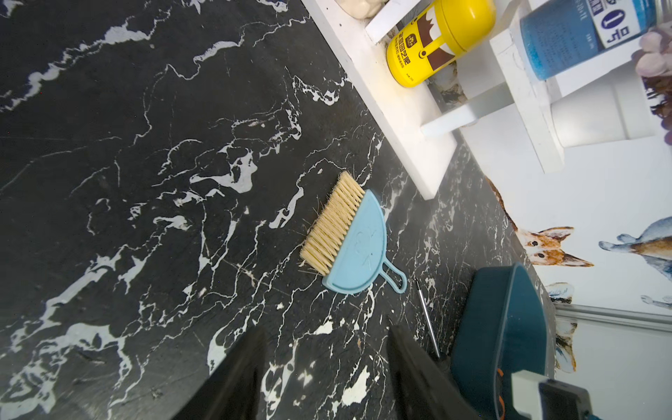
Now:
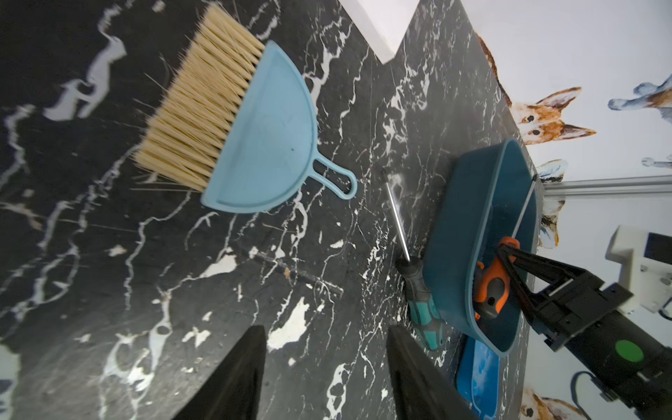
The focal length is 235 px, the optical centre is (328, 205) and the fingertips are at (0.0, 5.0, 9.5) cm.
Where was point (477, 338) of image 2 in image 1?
out of view
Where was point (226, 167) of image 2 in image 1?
[339, 262]
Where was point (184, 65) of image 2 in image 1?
[328, 203]
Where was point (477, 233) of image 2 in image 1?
[497, 339]
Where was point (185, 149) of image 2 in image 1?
[322, 249]
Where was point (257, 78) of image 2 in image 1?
[359, 210]
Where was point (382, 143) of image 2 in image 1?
[423, 254]
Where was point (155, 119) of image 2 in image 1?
[312, 231]
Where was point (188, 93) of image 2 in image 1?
[328, 217]
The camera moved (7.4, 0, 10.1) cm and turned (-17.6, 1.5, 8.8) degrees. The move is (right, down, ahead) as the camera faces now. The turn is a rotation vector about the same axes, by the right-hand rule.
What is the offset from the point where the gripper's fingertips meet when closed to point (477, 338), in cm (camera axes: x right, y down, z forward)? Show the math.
In image 1: out of view, so can't triangulate
Depth ~ 25.1 cm
Right of the camera ~ 16.0 cm
Down from the camera ~ 13.3 cm
Offset = (right, down, depth) - fingertips = (16.0, 13.3, 25.1) - (0.0, 5.0, 9.5) = (16.0, 8.3, 15.6) cm
Between the fingers? no
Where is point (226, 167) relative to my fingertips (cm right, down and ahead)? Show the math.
In image 1: (339, 262)
Lens distortion: small
Without the rotation = (339, 262) rotated by (17.6, -1.5, -8.8) degrees = (336, 187)
Shift in x = 336 - 226 = 110 px
Pixels from centre = 336 - 328 = 8 px
Depth = (focal length * move right - pixels from centre * move ahead) / shift = (235 * 7.4 - 8 * 10.1) / 110 = (1739 - 80.8) / 110 = 1658.2 / 110 = 15.1 cm
Right of the camera ~ -6.5 cm
Down from the camera ~ -2.3 cm
Offset = (right, down, depth) - fingertips = (-6.5, -2.3, 15.1) - (0.0, 5.0, 9.5) = (-6.5, -7.3, 5.6) cm
Between the fingers? no
